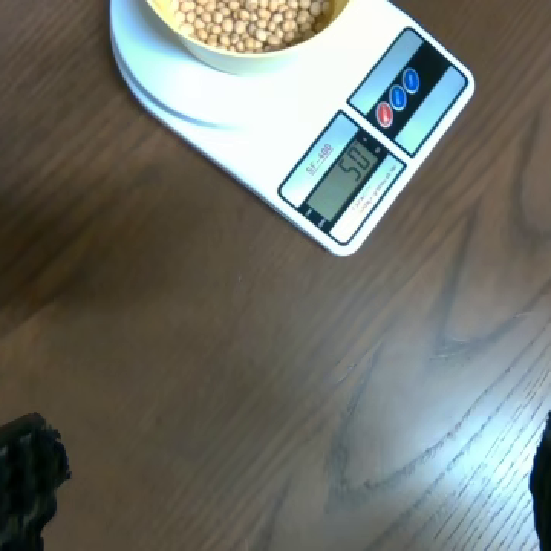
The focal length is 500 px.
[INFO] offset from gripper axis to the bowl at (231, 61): left: 3.7 centimetres and up: 5.8 centimetres
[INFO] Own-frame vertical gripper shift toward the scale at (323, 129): up
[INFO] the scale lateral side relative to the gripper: right
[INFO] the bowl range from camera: 26.1 centimetres
